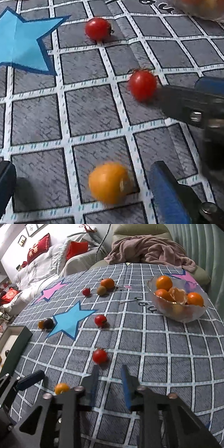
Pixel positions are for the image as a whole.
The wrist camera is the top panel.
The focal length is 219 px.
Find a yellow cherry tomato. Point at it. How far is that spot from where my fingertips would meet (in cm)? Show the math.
Where the fingertips would meet: at (81, 162), depth ~ 13.1 cm
Yellow cherry tomato: at (110, 182), depth ~ 10.3 cm
Ahead = object depth - fingertip depth = 10.3 - 13.1 = -2.8 cm
Right of the fingertips ~ 1.4 cm
Down from the fingertips ~ 0.3 cm
Distance = sqrt(ahead**2 + right**2 + down**2) = sqrt((-2.8)**2 + 1.4**2 + 0.3**2) = 3.1 cm
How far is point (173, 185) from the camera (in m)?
0.089
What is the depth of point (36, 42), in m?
0.192
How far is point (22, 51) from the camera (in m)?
0.186
